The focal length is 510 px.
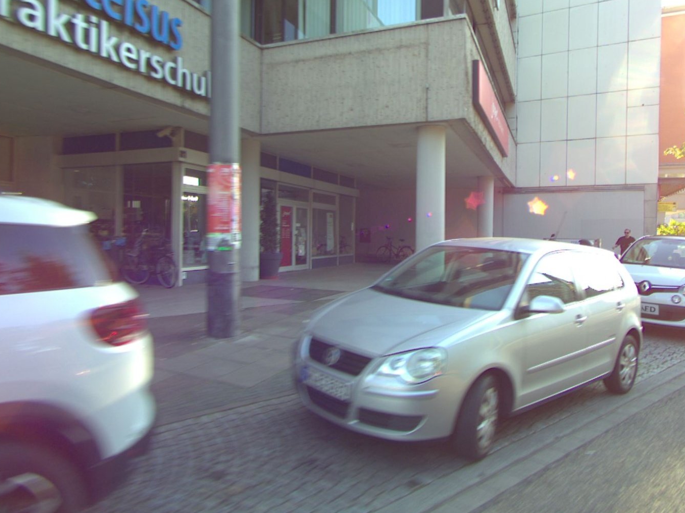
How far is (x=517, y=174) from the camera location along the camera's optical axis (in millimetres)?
23461

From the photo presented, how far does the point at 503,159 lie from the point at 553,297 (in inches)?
526

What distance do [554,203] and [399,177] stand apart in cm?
806

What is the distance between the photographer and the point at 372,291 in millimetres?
4419

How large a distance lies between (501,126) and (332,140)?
5.22m

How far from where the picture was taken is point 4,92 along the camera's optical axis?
28.0 ft

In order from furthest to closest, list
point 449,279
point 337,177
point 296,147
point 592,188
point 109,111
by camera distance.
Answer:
point 592,188, point 337,177, point 296,147, point 109,111, point 449,279

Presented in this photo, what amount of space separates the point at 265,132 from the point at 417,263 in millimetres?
8053

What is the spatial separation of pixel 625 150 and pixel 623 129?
882 millimetres

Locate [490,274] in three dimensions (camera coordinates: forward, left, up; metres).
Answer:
(5.58, -1.62, -0.19)

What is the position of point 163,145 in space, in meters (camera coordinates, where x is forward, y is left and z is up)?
(11.33, 4.05, 2.42)

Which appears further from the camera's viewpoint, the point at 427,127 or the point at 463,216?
the point at 463,216

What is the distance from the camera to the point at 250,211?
497 inches

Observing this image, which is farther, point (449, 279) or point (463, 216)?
point (463, 216)

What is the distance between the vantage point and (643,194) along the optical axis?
21.2m

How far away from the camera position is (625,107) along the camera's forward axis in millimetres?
21516

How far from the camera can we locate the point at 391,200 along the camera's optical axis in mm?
26654

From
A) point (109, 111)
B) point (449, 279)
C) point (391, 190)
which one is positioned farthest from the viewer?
point (391, 190)

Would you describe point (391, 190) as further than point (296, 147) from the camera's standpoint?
Yes

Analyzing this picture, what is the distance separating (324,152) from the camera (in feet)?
48.2

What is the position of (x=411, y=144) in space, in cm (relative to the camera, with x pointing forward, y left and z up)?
(1328, -182, 284)

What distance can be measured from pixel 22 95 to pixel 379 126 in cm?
684

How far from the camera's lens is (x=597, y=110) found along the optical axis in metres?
22.1
